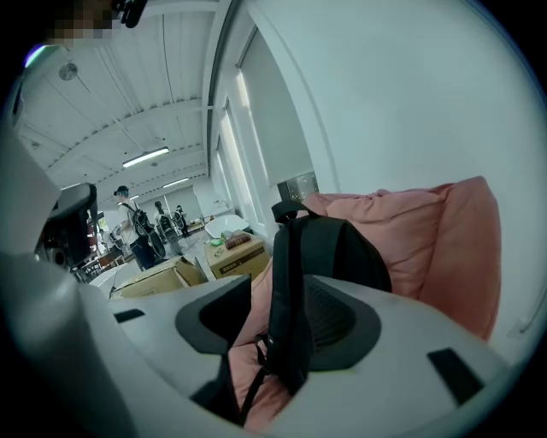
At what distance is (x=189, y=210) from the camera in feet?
17.76

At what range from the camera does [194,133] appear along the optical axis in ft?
9.60

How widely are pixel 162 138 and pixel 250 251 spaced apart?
3.77 meters

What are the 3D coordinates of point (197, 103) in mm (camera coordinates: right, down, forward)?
(-1439, -2099, 1776)

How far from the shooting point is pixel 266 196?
1.36 m

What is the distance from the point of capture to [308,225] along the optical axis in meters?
0.22

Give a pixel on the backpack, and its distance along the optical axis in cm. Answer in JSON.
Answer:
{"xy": [329, 248], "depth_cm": 16.5}

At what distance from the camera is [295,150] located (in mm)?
865

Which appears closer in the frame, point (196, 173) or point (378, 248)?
point (378, 248)

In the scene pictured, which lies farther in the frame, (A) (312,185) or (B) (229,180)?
(B) (229,180)

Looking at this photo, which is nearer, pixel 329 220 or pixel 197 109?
pixel 329 220

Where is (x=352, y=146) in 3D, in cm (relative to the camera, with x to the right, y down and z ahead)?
(29.1, -24.4, 39.7)

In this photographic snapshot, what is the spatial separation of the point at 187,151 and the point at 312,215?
4989 mm

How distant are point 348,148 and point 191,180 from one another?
6.35 metres

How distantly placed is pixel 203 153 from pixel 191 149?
27.38 inches

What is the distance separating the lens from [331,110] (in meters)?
0.40

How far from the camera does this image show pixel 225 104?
6.021 ft

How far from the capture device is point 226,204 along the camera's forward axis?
3878 mm
